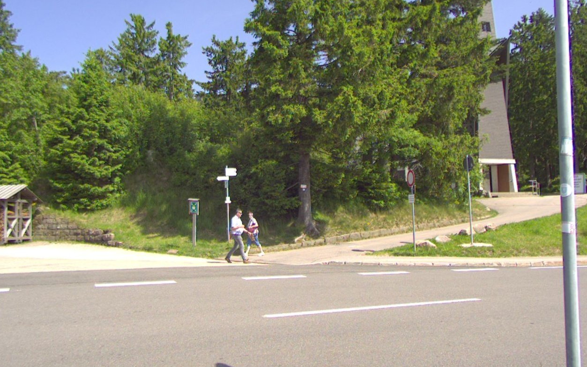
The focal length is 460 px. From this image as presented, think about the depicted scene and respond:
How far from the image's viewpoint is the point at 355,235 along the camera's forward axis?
21.2 meters

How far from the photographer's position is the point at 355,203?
911 inches

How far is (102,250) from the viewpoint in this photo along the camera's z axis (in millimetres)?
18247

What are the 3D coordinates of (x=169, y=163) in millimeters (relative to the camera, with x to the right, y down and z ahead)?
(-7089, -1101, 25786)

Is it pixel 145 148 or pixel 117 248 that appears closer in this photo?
pixel 117 248

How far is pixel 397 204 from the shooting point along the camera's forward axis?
24.2 meters

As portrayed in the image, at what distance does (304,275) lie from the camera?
9.86 m

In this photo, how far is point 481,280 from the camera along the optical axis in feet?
32.8

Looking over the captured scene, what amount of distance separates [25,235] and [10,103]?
8394 millimetres

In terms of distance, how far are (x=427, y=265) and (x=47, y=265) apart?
32.8 feet

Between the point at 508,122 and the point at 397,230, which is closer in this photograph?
the point at 397,230

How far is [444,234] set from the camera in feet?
60.1

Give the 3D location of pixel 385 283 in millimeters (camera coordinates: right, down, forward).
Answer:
(1738, 1843, 8971)

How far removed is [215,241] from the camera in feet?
62.6

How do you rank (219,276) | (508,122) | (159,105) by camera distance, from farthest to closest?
1. (508,122)
2. (159,105)
3. (219,276)

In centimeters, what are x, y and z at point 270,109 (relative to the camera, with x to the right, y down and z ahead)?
(-94, -281, 1838)

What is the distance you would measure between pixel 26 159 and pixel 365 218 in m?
20.1

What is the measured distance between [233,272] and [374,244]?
9087 millimetres

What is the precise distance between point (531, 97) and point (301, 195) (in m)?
47.1

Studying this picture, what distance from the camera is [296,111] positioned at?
18015 mm

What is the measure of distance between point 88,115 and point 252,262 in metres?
15.5

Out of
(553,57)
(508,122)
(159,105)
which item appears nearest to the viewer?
(553,57)

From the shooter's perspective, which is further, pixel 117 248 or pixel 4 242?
pixel 4 242
